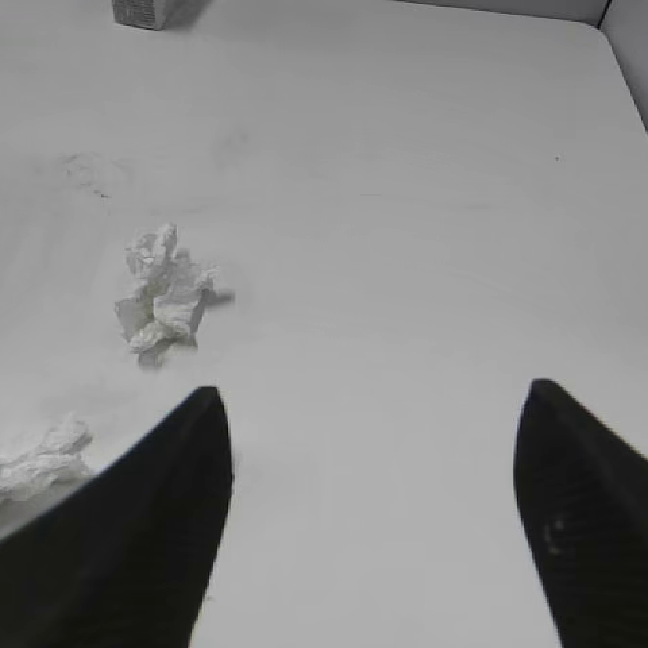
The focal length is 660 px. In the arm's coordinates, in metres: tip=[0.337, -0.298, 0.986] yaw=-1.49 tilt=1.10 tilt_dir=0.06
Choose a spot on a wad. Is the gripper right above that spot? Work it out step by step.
Wad: at (161, 289)
Going straight down, the gripper lands: below the image
Gap right in the image ≈ -0.109 m
Gap up in the image ≈ 0.182 m
Image right, in the arm's axes = (cos(yaw), sin(yaw)) = (cos(-1.49), sin(-1.49)) = (0.081, -0.997)
Image up, in the arm's axes = (-sin(yaw), cos(yaw)) = (0.997, 0.081)
Move = gap right · image right + gap up · image up = -0.109 · (0.081, -0.997) + 0.182 · (0.997, 0.081) = (0.173, 0.123) m
Goal = tip + move = (0.337, -0.298) + (0.173, 0.123) = (0.510, -0.175) m
Length of the move = √(0.173² + 0.123²) = 0.212 m
Lined up (within 0.02 m)? 0.212 ≥ 0.02, so no
